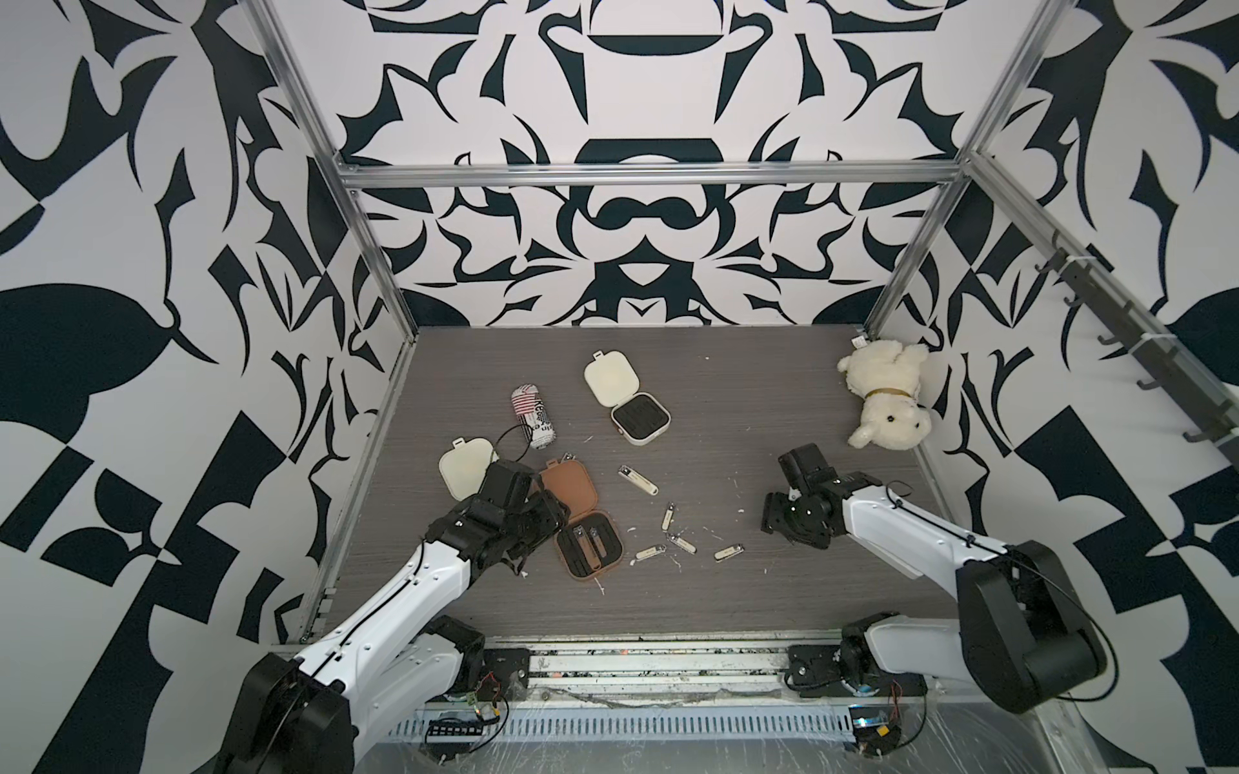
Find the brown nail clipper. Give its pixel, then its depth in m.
(579, 531), 0.882 m
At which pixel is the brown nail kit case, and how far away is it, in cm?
(589, 547), 86.7 cm
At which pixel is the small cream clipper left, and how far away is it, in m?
(653, 551), 0.878 m
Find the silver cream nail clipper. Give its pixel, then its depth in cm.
(637, 479), 96.4 cm
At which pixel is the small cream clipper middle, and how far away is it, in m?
(685, 544), 0.880 m
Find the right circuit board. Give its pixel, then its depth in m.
(875, 736), 0.721 m
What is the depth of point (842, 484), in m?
0.656
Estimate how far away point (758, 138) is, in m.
0.912
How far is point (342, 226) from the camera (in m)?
1.000
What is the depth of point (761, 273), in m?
1.158
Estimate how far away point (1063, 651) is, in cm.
43.2
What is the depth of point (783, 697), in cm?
73.6
